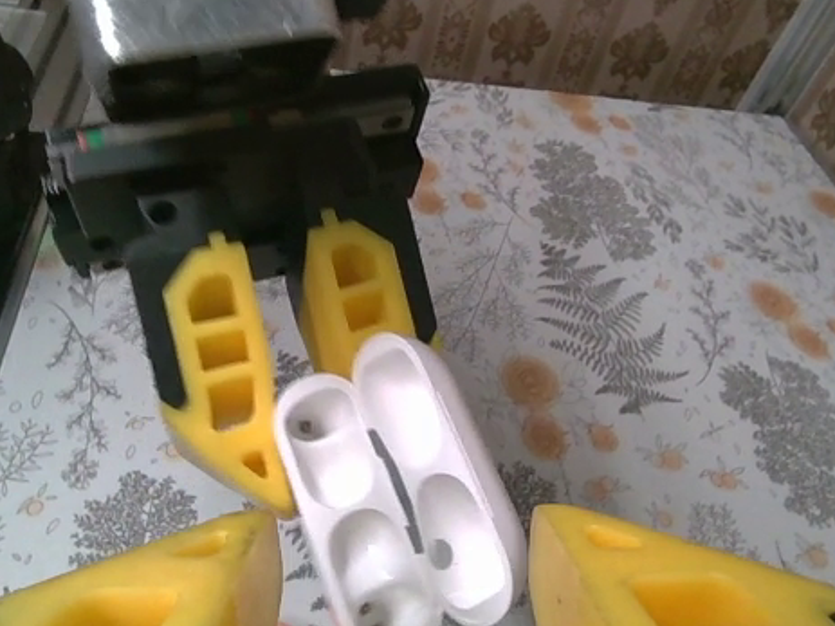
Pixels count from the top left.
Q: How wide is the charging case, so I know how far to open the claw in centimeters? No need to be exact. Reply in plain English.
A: About 4 cm.
